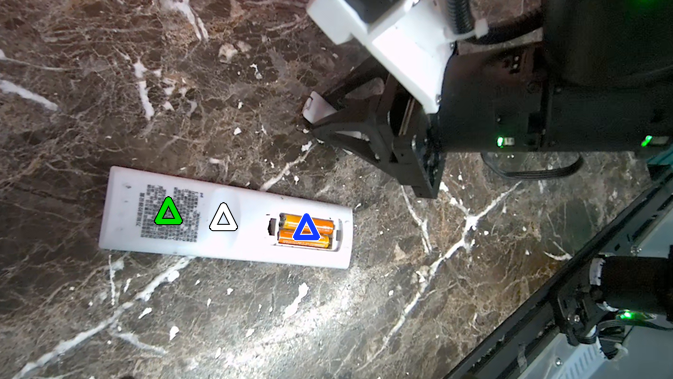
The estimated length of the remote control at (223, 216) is 0.175 m.
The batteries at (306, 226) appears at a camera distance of 0.246 m.
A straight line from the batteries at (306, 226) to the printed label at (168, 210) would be 0.099 m long.
